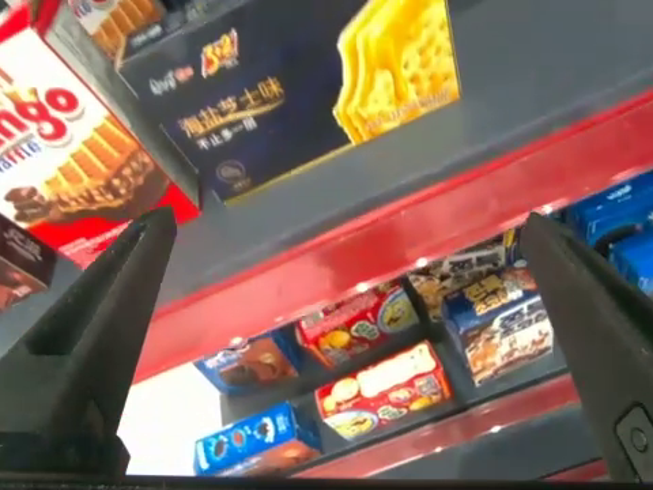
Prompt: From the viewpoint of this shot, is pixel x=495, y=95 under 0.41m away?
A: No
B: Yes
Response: B

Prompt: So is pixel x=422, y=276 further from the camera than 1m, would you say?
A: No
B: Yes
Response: A

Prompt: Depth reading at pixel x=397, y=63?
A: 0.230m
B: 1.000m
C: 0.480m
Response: A

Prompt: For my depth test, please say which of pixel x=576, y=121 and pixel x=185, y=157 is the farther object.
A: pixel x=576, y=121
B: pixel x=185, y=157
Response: B

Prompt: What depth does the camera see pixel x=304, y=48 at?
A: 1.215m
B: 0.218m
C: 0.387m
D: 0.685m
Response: B

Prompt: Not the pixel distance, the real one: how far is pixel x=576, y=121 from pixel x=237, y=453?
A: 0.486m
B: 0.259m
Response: A

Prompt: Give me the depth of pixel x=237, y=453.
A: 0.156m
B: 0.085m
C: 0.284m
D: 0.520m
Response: D

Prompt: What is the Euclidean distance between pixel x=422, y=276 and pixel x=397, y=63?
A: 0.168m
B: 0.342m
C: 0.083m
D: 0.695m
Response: B

